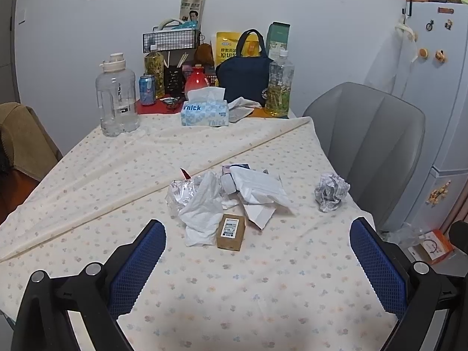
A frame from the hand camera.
Prompt: The length of the tissue box near <201, 113> is what? Reply in plain English.
Response: At full length, the tissue box near <201, 113> measures close to 134 millimetres.

Prompt: I'm wondering whether the tissue box near <201, 113> is less wide than 40 millimetres. Yes or no?
Response: No.

Prompt: Ignore everything else; how wide is the brown box near <230, 230>? Reply in plain English.
Response: To grasp the brown box near <230, 230>, the gripper must open about 35 millimetres.

Prompt: What's the distance from my viewpoint to the tissue box near <201, 113>? Reply in plain English.
Response: The photo places the tissue box near <201, 113> at a depth of 621 millimetres.

